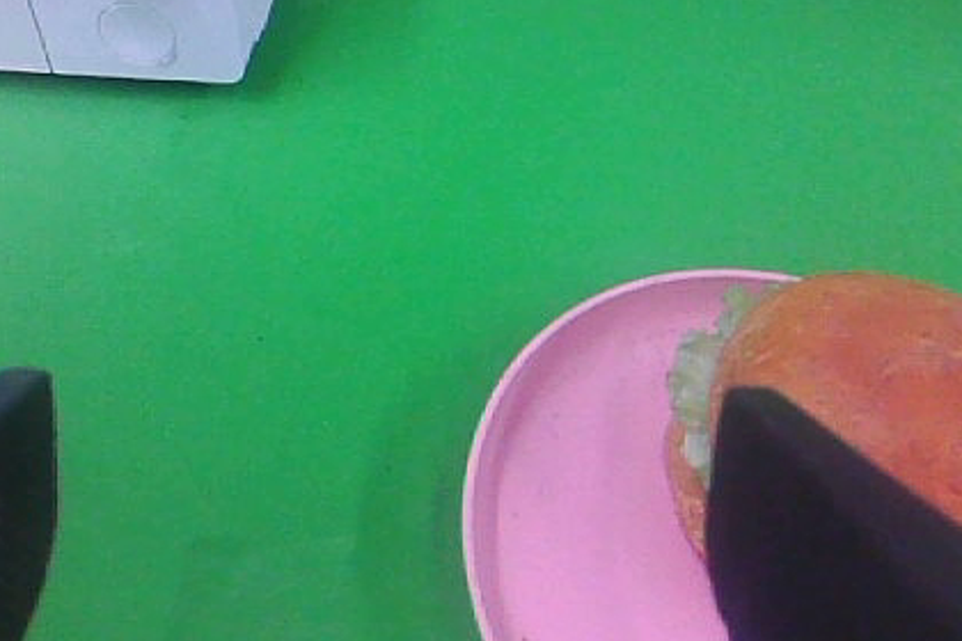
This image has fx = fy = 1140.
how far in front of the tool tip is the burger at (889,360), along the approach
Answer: ~16.7 centimeters
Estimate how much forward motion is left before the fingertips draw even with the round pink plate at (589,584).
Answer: ~20.6 centimeters
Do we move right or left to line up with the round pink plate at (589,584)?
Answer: right
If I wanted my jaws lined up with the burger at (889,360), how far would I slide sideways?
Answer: 13.6 centimeters to the right
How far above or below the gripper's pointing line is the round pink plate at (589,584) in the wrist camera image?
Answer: 19.7 centimeters down
